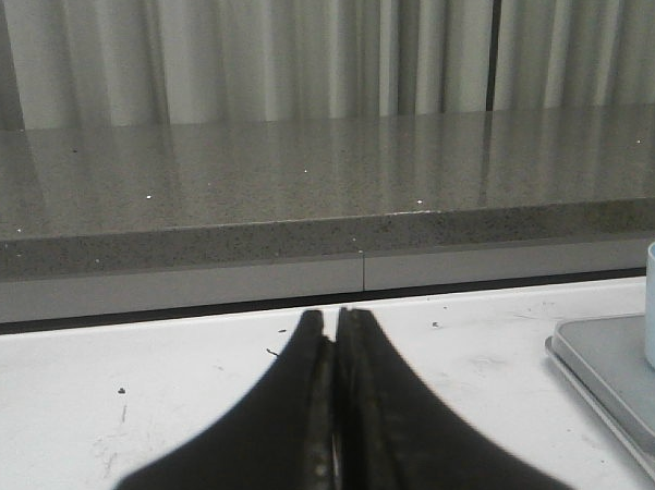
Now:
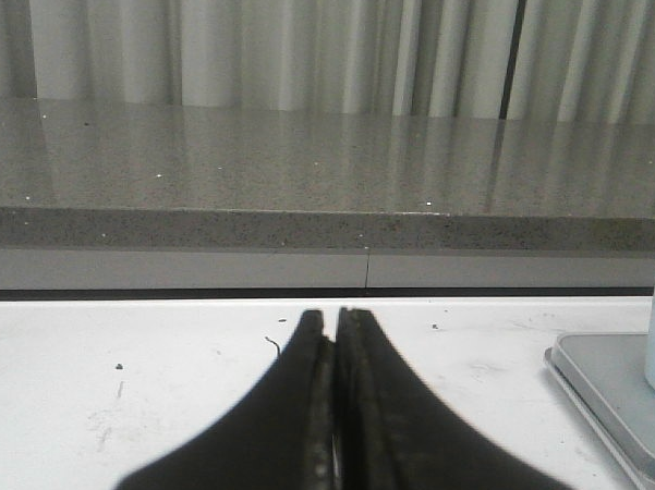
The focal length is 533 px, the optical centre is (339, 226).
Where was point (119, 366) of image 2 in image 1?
[121, 390]
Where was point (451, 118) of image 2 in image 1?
[438, 114]
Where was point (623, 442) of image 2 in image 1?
[628, 425]
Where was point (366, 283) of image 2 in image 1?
[363, 287]
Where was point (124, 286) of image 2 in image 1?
[122, 310]
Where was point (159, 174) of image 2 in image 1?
[149, 195]
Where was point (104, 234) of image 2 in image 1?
[97, 260]
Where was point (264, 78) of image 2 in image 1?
[249, 90]
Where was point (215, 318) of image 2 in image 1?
[215, 334]
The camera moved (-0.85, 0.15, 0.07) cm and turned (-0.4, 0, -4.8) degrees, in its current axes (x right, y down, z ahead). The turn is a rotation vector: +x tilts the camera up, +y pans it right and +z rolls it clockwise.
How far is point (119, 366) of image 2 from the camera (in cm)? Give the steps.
In image 1: (121, 390)
Lens distortion: small
With the camera's turn undone = (121, 390) rotated by (0.4, 0, 4.8) degrees = (109, 367)
Disparity in x = 109 − 119 = -10 px
Pixels from centre = 109 − 339 = -230 px
Depth = (focal length × move right − pixels from centre × move ahead) ÷ disparity = (533 × (-0.85) − (-230) × 0.07) ÷ (-10) = (-453.05 − (-16.1)) ÷ (-10) = -436.95 ÷ (-10) = 43.7 cm
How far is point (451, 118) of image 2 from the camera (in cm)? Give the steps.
In image 1: (438, 114)
Lens distortion: small
With the camera's turn undone = (438, 114) rotated by (0.4, 0, 4.8) degrees = (447, 119)
Disparity in x = 447 − 451 = -4 px, too small to triangulate
Depth by eye ≈ 114.4 cm
